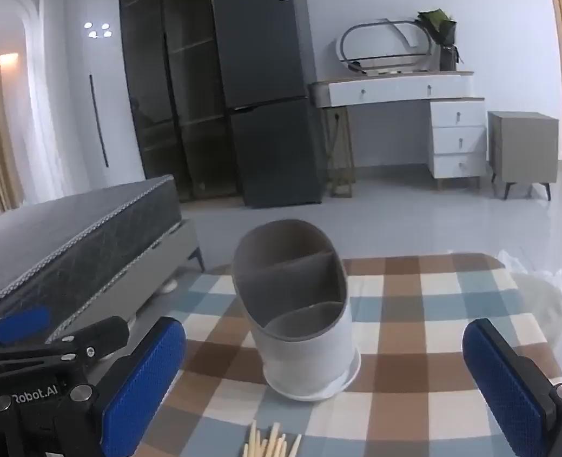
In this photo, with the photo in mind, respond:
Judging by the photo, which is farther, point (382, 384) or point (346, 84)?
point (346, 84)

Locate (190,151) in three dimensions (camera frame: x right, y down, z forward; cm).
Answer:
(-63.2, -52.2, 220.8)

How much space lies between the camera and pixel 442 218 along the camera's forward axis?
153.2 centimetres

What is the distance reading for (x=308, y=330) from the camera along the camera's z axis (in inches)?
12.64

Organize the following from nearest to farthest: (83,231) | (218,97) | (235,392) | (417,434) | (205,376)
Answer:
(417,434)
(235,392)
(205,376)
(83,231)
(218,97)

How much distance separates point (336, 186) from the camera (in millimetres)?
2222

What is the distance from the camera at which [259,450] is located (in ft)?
0.930

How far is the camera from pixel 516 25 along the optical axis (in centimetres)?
158.7

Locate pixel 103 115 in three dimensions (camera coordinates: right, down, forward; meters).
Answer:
(-1.440, -0.876, 2.284)

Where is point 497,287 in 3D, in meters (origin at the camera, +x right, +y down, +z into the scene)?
(0.336, 0.096, 0.439)

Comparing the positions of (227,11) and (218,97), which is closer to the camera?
(227,11)

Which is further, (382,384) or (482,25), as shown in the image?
(482,25)

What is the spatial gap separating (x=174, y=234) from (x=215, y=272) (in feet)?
2.116

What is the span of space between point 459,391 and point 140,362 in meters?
0.343

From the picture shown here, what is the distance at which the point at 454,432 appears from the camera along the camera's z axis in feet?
0.826

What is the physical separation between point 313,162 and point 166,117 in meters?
1.096

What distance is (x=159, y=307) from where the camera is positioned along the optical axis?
1.229m

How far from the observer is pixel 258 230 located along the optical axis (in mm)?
367

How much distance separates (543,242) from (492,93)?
4.336 feet

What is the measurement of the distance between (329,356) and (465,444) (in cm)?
16.8

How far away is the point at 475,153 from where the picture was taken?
169.6 centimetres

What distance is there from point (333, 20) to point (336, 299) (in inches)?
88.31

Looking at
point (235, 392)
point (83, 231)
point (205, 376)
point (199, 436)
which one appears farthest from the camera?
point (83, 231)
